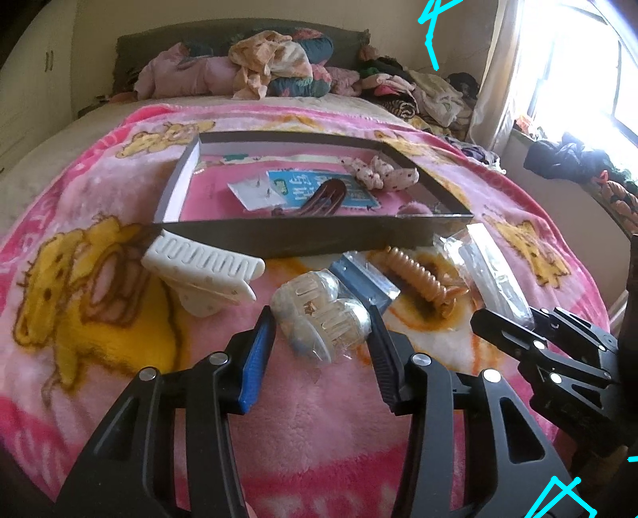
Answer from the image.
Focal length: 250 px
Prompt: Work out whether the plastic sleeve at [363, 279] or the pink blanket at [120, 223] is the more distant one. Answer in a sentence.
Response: Between the plastic sleeve at [363, 279] and the pink blanket at [120, 223], the one lying at greater depth is the pink blanket.

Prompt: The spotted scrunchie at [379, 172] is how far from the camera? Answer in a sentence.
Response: From the lens, the spotted scrunchie at [379, 172] is about 11.5 inches away.

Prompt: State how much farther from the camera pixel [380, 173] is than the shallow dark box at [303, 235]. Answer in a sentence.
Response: From the camera, pixel [380, 173] is more distant than the shallow dark box at [303, 235] by 4.5 inches.

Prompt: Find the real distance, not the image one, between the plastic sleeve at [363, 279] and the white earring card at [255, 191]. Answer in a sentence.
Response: A string stretched from the plastic sleeve at [363, 279] to the white earring card at [255, 191] would measure 5.7 inches.

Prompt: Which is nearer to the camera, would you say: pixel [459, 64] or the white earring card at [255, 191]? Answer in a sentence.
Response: Between pixel [459, 64] and the white earring card at [255, 191], the lens is nearest to the white earring card at [255, 191].

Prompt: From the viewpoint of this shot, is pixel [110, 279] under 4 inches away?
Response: no

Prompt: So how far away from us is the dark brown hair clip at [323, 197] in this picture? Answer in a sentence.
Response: The dark brown hair clip at [323, 197] has a depth from the camera of 9.6 inches.

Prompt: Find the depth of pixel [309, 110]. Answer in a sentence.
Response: From the look of it, pixel [309, 110] is 24.9 inches from the camera.

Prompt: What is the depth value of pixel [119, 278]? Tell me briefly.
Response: From the lens, pixel [119, 278] is about 5.5 inches away.

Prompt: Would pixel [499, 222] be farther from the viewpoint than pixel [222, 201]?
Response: yes

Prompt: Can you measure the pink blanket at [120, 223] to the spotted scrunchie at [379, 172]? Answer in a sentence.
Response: The Euclidean distance from the pink blanket at [120, 223] to the spotted scrunchie at [379, 172] measures 11.8 inches.

